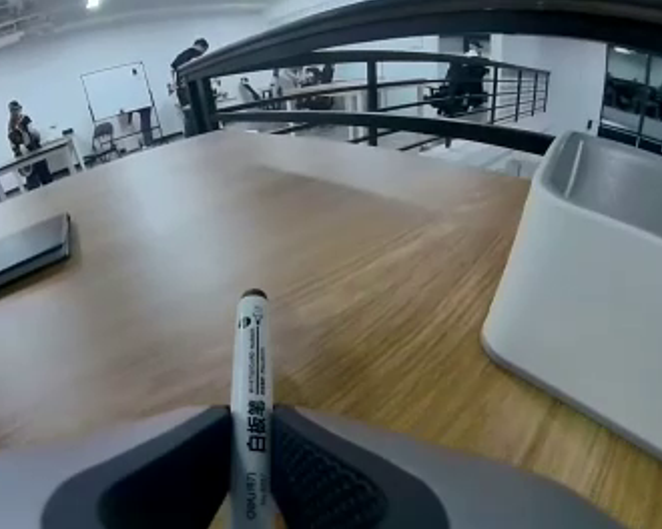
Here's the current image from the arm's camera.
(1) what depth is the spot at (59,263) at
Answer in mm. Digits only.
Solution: 233
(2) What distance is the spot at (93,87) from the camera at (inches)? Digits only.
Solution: 152.4
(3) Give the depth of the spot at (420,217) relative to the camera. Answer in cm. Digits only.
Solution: 28.9
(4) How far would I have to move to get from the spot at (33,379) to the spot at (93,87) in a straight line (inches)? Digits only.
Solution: 251.7
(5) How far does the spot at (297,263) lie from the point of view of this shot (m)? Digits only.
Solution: 0.228
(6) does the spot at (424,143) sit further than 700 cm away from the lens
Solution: nope
